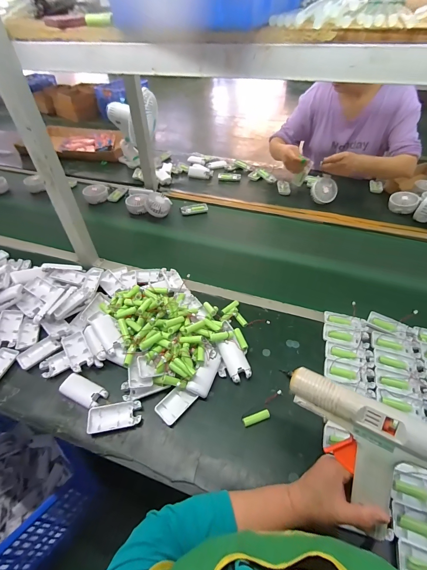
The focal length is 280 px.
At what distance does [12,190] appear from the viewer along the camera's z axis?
123.4 cm

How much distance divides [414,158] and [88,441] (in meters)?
1.306

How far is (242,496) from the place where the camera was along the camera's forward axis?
0.416 m

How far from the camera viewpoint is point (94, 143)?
1.509m

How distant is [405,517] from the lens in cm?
42.0

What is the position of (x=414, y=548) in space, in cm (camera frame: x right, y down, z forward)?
(28.1, 36.7, 39.6)

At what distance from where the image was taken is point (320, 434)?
51.4 cm

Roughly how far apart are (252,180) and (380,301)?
28.50 inches

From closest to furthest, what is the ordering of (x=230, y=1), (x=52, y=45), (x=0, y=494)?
(x=230, y=1), (x=52, y=45), (x=0, y=494)

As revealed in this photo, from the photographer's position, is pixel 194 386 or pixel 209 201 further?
pixel 209 201

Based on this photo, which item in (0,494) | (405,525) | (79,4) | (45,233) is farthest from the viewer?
(45,233)

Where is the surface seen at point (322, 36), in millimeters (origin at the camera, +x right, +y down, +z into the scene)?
(144, -328, 374)

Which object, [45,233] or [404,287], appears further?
[45,233]

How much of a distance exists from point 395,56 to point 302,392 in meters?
0.463

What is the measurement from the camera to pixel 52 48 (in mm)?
478

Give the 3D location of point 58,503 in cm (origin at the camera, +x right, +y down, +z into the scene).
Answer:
(-43.7, 61.6, 79.8)

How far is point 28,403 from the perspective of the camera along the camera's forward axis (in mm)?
585

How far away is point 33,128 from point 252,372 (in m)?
0.677

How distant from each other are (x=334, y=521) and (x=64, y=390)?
510mm

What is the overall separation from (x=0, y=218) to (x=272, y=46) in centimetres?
134.5

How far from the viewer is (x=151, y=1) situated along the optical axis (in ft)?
1.253

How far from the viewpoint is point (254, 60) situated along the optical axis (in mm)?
418

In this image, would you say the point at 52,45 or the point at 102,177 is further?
the point at 102,177
